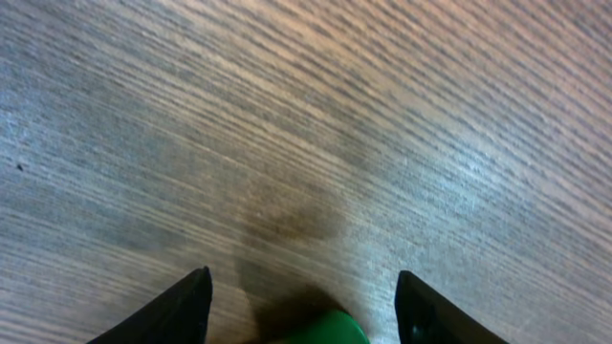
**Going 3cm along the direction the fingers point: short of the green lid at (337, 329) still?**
no

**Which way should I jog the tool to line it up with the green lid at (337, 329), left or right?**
right

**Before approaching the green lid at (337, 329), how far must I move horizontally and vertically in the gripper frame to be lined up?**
1.3cm to the right and 3.4cm down

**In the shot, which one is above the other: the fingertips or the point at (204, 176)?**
the point at (204, 176)

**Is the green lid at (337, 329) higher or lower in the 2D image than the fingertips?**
lower

